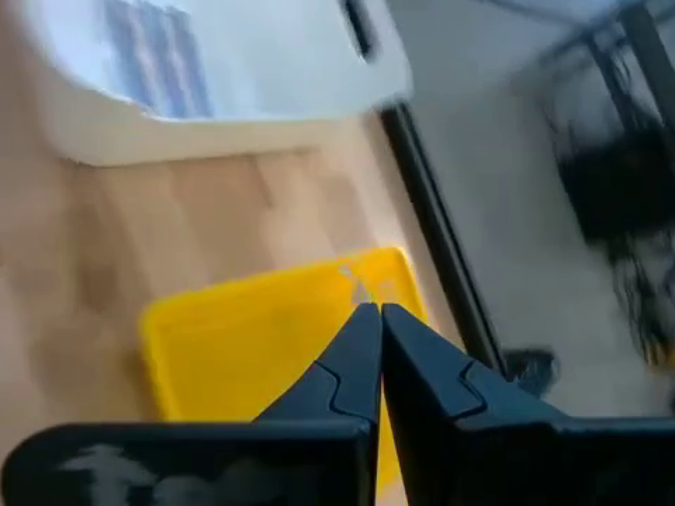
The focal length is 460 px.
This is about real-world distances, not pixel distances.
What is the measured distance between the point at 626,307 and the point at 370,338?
9.669 feet

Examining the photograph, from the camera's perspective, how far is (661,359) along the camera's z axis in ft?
8.480

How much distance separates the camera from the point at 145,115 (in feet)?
0.623

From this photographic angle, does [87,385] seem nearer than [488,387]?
No

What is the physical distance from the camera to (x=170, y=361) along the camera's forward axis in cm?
23.0

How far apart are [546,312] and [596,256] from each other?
26.86 inches

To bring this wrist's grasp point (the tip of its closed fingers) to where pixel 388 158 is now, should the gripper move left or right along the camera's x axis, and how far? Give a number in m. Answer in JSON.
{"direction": "right", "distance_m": 0.029}

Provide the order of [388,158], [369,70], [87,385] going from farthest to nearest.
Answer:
[388,158] → [369,70] → [87,385]

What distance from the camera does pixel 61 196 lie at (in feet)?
0.734

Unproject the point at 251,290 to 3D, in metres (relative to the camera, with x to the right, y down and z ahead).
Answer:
(-0.039, 0.017, 0.208)

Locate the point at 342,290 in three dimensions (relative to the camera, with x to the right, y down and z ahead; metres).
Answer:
(0.003, 0.023, 0.289)

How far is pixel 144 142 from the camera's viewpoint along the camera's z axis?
22.2 cm

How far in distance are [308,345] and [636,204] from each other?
2.479 m

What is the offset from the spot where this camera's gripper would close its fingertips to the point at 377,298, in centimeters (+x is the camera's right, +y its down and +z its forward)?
(1.2, 1.0, 17.4)

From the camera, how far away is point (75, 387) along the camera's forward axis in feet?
0.676

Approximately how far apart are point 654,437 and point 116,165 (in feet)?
0.837

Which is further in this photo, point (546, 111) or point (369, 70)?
point (546, 111)

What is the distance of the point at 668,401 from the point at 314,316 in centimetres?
302.9

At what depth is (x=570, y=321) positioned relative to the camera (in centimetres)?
215.9

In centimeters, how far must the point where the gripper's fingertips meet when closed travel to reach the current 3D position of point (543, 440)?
7.2

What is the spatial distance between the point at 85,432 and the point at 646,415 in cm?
294.4

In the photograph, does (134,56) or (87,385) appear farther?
(134,56)

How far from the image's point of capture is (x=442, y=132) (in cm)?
194.7

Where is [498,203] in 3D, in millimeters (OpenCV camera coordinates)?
(730, -227, 2060)

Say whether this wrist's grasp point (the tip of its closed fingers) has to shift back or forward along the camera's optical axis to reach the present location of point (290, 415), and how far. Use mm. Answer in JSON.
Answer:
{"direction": "back", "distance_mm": 50}

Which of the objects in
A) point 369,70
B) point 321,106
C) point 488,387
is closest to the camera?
point 488,387

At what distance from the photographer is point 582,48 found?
2.760 meters
